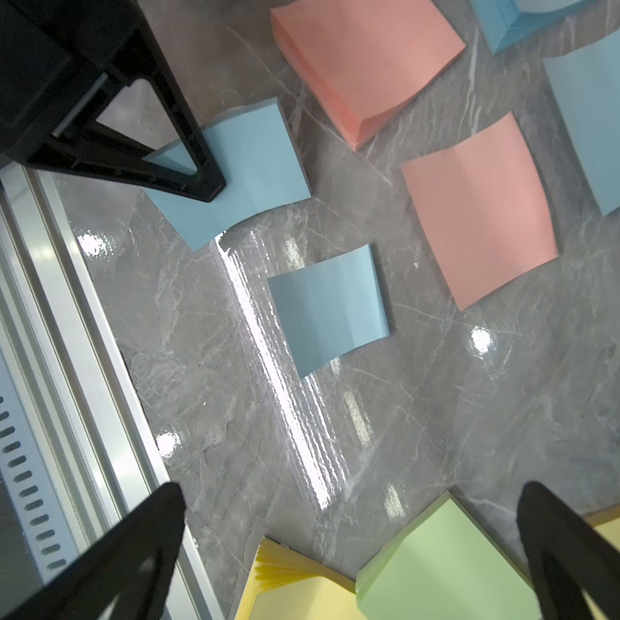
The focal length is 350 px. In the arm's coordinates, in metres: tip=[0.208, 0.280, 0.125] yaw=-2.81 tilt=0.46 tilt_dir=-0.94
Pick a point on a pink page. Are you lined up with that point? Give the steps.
Pink page: pixel (481, 203)
Where the gripper would land: (381, 389)
Gap right in the picture ≈ 0.055 m
Gap up in the picture ≈ 0.101 m
Picture right, in the arm's axes = (cos(yaw), sin(yaw)) = (cos(-2.81), sin(-2.81)) = (-0.946, -0.326)
Picture up, in the arm's axes = (-sin(yaw), cos(yaw)) = (0.326, -0.946)
Move = gap right × picture right + gap up × picture up = 0.055 × (-0.946, -0.326) + 0.101 × (0.326, -0.946) = (-0.019, -0.113) m
Goal = tip + move = (0.208, 0.280) + (-0.019, -0.113) = (0.189, 0.167) m
Distance to move = √((-0.019)² + (-0.113)²) = 0.115 m
Lined up (within 0.02 m)? 0.115 ≥ 0.02, so no
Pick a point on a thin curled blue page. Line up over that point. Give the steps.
Thin curled blue page: pixel (250, 143)
Where the gripper would land: (381, 389)
Gap right in the picture ≈ -0.063 m
Gap up in the picture ≈ 0.123 m
Picture right, in the arm's axes = (cos(yaw), sin(yaw)) = (cos(-2.81), sin(-2.81)) = (-0.946, -0.326)
Picture up, in the arm's axes = (-sin(yaw), cos(yaw)) = (0.326, -0.946)
Move = gap right × picture right + gap up × picture up = -0.063 × (-0.946, -0.326) + 0.123 × (0.326, -0.946) = (0.100, -0.096) m
Goal = tip + move = (0.208, 0.280) + (0.100, -0.096) = (0.308, 0.184) m
Distance to move = √(0.100² + (-0.096)²) = 0.139 m
Already lined up (within 0.02 m)? 0.139 ≥ 0.02, so no
